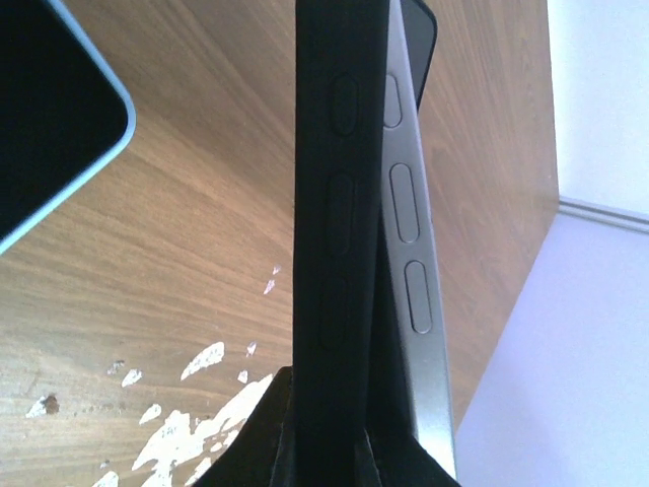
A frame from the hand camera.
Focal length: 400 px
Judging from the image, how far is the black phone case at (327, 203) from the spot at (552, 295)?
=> Approximately 0.879 meters.
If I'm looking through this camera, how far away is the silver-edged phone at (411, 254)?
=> The camera is 0.065 meters from the silver-edged phone at (411, 254).
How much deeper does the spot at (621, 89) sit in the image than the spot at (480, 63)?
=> Around 0.164 meters, I think.
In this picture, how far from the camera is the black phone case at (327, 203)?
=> Maybe 0.054 meters.
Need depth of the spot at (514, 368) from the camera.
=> Roughly 0.784 meters.
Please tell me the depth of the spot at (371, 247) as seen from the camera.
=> It's about 0.056 meters away.
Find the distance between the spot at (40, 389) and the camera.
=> It's about 0.152 meters away.
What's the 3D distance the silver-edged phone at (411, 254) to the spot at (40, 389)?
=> Approximately 0.161 meters.
